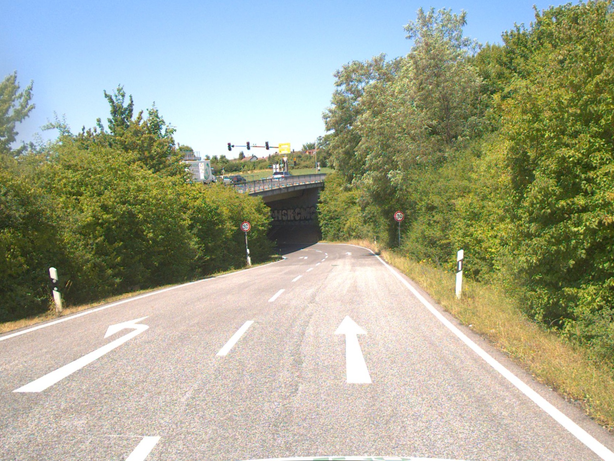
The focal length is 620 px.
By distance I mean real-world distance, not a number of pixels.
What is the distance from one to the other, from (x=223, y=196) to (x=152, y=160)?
7.59m

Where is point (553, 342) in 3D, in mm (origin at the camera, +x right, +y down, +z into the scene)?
(3358, 1460, 8349)

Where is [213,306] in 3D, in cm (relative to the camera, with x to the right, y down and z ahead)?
(-194, 151, 1301)

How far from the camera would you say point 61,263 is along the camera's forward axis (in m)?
15.7

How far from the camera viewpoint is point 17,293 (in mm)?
12799

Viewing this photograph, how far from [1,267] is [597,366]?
37.0 ft

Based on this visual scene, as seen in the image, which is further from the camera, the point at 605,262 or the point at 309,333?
the point at 309,333

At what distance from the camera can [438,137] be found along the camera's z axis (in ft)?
108

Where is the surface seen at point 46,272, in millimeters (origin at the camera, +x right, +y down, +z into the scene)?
(-5856, 909, 14183)

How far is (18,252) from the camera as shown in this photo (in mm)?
13184

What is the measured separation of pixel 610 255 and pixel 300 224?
235 ft

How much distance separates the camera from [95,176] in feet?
62.1

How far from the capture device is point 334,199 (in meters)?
70.9

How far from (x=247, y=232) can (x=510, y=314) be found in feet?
103

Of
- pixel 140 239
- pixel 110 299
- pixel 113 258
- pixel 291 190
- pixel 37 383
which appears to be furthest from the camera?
pixel 291 190

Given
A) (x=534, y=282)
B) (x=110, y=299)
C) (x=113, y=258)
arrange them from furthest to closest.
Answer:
(x=113, y=258) → (x=110, y=299) → (x=534, y=282)

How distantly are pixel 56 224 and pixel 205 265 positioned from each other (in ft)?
69.1

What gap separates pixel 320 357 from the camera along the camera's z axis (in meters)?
7.73

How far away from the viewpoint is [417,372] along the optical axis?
6.73m

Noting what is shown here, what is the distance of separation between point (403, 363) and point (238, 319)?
4321 millimetres

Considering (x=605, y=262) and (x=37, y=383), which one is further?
(x=605, y=262)

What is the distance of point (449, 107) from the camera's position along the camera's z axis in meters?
31.2

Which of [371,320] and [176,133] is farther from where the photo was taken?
[176,133]
